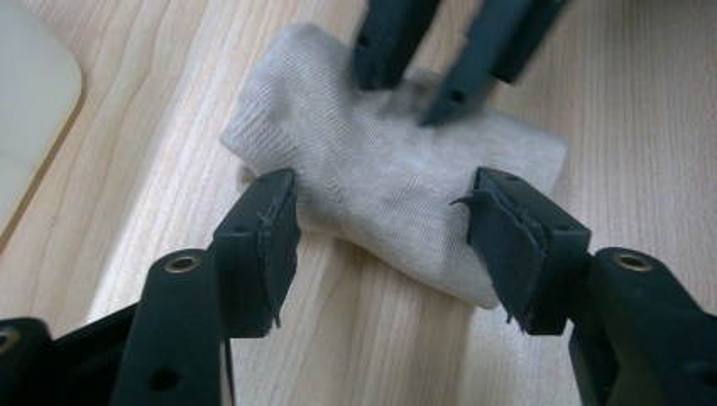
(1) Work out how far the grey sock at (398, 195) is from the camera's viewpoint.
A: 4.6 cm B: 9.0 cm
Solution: B
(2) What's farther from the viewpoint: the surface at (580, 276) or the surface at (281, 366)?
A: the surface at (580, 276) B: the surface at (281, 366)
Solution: B
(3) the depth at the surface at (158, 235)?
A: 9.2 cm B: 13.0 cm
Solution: B
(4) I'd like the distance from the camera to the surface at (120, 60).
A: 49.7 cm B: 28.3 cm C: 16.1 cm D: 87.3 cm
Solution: C
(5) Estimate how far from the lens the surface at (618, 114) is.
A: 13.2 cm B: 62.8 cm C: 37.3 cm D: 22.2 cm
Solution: A
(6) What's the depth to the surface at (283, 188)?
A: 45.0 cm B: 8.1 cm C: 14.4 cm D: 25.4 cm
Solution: B
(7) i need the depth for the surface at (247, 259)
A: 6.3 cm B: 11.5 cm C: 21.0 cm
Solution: A
